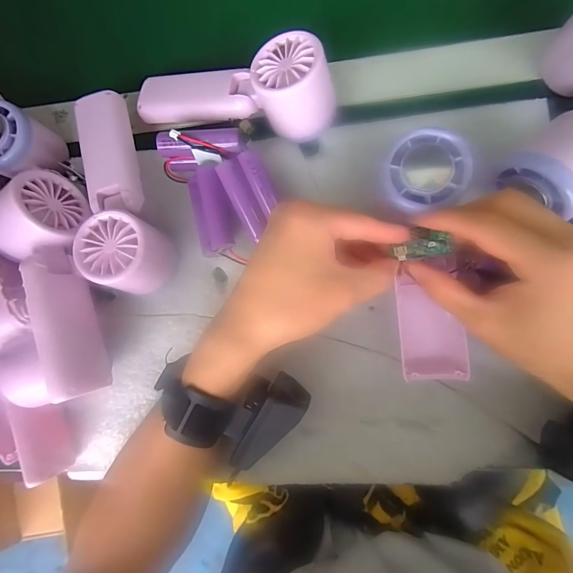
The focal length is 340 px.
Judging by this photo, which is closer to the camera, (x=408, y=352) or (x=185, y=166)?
(x=408, y=352)

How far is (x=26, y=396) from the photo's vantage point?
256 mm

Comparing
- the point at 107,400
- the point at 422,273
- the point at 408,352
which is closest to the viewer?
the point at 422,273

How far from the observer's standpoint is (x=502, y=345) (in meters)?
0.198

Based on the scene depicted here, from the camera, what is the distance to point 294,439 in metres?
0.264

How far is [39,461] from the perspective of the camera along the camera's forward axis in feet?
0.847

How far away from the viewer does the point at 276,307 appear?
0.186 meters

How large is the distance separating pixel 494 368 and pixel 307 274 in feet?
0.544

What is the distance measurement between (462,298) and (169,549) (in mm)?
261

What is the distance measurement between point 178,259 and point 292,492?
27.9cm

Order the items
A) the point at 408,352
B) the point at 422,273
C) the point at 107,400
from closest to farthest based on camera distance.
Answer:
the point at 422,273, the point at 408,352, the point at 107,400

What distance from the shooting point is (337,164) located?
0.906 feet

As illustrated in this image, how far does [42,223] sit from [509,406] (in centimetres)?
35.3

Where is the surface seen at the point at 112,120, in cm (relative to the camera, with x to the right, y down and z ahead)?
(-14.1, -13.5, 27.3)

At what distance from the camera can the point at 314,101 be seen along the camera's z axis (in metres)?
0.245

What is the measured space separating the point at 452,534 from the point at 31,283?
16.13 inches

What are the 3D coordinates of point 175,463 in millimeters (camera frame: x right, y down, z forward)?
(-74, 117, 223)

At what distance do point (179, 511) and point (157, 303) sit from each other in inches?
6.03

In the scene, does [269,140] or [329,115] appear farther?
[269,140]

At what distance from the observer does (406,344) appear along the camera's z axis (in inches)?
9.84

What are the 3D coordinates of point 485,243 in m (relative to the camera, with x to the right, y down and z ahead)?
(0.108, -0.023, 0.182)

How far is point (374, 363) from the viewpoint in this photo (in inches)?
10.22

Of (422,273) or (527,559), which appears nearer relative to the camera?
(422,273)
